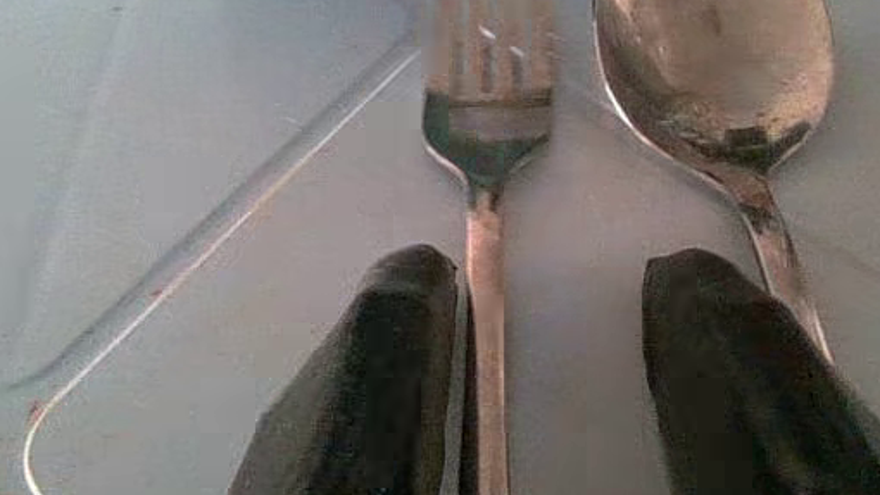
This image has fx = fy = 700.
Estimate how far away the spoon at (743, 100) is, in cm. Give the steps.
Actual size ≈ 3.6 cm
Endpoints: (613, 100), (827, 100)
Size in pixels = 827 - 613 = 214 px
Distance from the camera = focal length * actual size / size in pixels = 700 * 3.6 / 214 = 11.8 cm
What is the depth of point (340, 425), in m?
0.065
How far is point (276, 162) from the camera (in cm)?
12.5
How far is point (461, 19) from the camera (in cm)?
14.3
